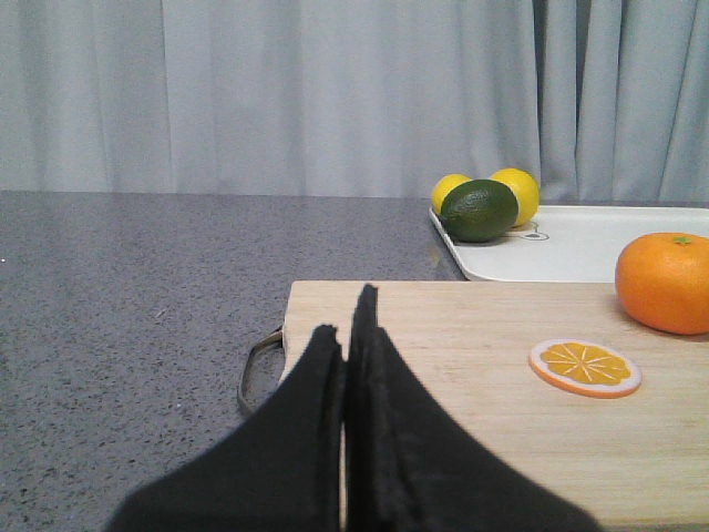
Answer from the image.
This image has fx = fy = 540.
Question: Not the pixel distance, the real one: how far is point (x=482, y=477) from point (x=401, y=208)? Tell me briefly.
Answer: It comes to 66.2 cm.

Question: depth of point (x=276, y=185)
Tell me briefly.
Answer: I'd estimate 77.1 cm.

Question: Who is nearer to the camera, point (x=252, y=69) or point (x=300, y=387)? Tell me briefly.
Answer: Looks like point (x=300, y=387).

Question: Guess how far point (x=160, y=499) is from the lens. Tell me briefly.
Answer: Estimated at 5.7 cm.

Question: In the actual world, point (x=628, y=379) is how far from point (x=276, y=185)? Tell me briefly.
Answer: roughly 56.5 cm

